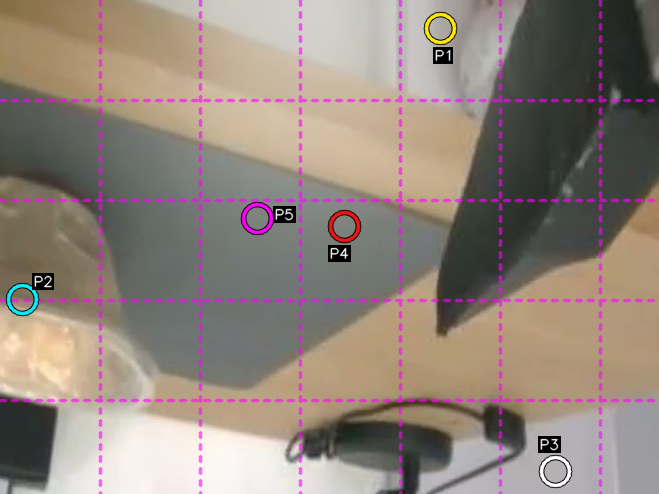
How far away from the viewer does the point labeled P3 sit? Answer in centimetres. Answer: 110.7
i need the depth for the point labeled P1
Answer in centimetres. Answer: 123.7
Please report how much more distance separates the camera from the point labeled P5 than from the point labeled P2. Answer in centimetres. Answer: 9.6
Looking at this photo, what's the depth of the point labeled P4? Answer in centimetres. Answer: 36.9
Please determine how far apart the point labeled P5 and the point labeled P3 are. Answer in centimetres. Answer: 88.6
